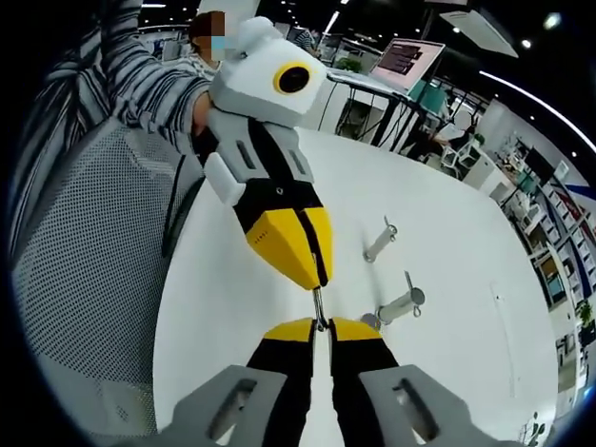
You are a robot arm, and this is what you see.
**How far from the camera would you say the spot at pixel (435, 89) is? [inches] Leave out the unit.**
41.9

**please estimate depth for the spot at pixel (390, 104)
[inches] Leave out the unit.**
24.3

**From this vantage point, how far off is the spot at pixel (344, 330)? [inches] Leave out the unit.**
3.7

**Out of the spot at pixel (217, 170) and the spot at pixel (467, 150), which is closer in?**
spot at pixel (217, 170)

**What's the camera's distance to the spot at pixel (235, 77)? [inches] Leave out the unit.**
3.9

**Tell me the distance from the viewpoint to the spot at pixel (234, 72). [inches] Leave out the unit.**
3.8

